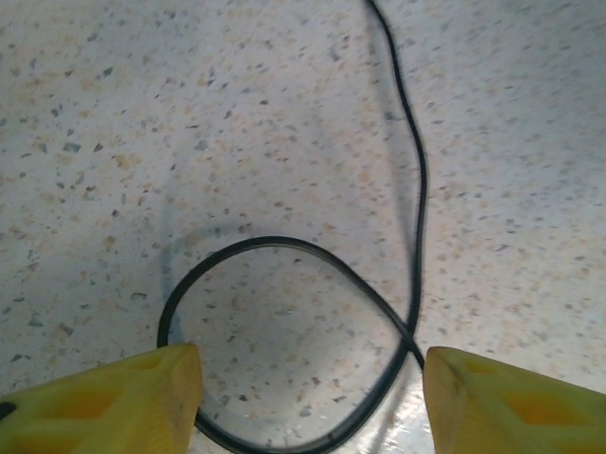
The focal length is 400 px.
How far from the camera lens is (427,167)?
15.2 centimetres

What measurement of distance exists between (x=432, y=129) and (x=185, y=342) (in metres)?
0.120

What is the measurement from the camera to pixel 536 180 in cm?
16.3

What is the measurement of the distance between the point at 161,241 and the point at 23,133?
5.4cm

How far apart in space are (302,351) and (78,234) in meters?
0.080

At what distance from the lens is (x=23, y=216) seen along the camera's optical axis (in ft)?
0.389

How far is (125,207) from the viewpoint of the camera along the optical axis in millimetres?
125

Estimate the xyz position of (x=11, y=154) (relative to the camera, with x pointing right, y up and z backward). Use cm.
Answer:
(-8.9, 2.2, -12.0)

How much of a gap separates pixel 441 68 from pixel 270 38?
2.80 inches

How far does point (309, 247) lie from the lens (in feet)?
0.408

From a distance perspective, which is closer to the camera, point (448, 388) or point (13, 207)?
point (448, 388)

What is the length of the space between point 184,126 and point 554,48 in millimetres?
168

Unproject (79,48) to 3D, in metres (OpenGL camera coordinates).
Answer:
(-0.074, 0.059, -0.129)

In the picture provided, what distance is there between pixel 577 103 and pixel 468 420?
167 mm

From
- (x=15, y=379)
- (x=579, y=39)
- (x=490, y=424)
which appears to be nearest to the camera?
(x=490, y=424)

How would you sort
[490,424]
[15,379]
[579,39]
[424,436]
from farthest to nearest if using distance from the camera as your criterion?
[579,39] > [424,436] > [15,379] > [490,424]

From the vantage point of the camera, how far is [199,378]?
0.315 ft

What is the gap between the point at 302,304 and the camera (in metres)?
0.134

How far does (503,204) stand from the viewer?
15.8 cm

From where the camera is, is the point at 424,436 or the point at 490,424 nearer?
the point at 490,424

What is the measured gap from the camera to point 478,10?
16.9 centimetres

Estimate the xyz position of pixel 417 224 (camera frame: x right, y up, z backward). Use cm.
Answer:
(4.3, 0.1, -14.8)
